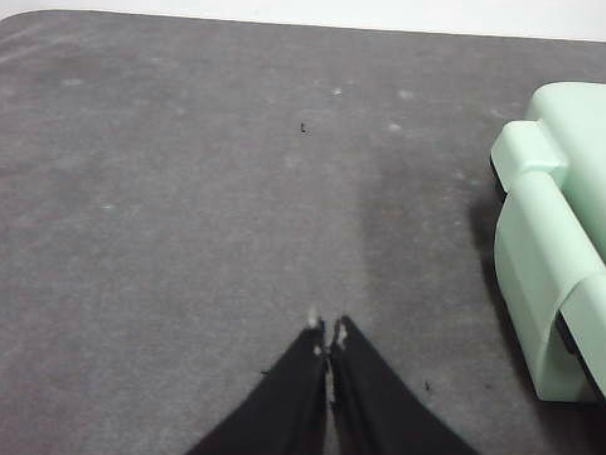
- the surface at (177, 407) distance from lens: 24.4 centimeters
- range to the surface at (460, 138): 45.1 centimeters
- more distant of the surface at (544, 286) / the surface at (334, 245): the surface at (334, 245)
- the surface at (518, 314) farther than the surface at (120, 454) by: 4.0 centimeters
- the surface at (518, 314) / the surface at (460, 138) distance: 21.7 centimeters
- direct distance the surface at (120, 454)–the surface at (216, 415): 3.8 centimeters
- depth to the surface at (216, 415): 24.2 centimeters
